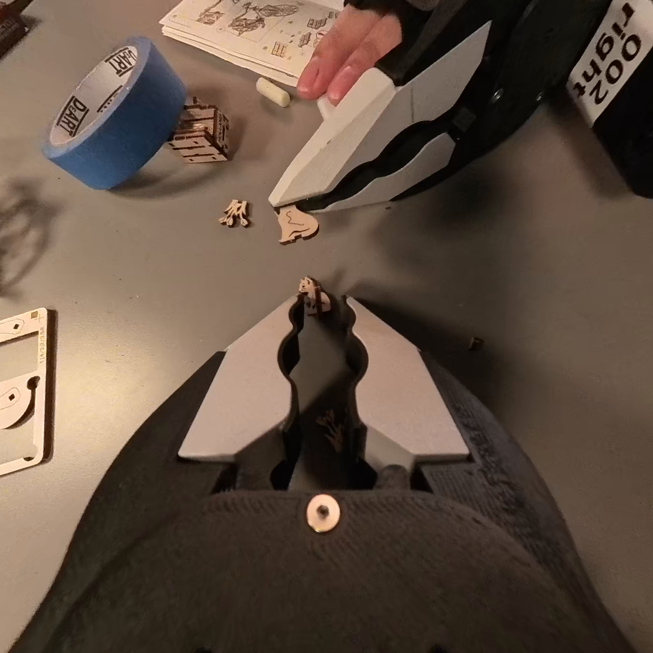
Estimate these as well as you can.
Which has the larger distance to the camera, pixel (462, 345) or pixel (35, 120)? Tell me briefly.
Of pixel (462, 345) and pixel (35, 120), the one farther from the camera is pixel (35, 120).

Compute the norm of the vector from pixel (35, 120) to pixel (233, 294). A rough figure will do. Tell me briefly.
From pixel (35, 120) to pixel (233, 294) it is 25cm.

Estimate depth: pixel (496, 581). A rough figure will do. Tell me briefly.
From the lens, pixel (496, 581) is about 4cm away.

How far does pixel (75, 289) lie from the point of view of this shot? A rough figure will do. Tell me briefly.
From the lens, pixel (75, 289) is about 17cm away.

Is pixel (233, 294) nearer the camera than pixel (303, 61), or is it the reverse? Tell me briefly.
Checking pixel (233, 294) against pixel (303, 61), the one with less depth is pixel (233, 294).

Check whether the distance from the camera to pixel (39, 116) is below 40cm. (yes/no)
yes

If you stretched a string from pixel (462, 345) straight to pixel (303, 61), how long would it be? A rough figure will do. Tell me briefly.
Taking depth into account, pixel (462, 345) and pixel (303, 61) are 23cm apart.

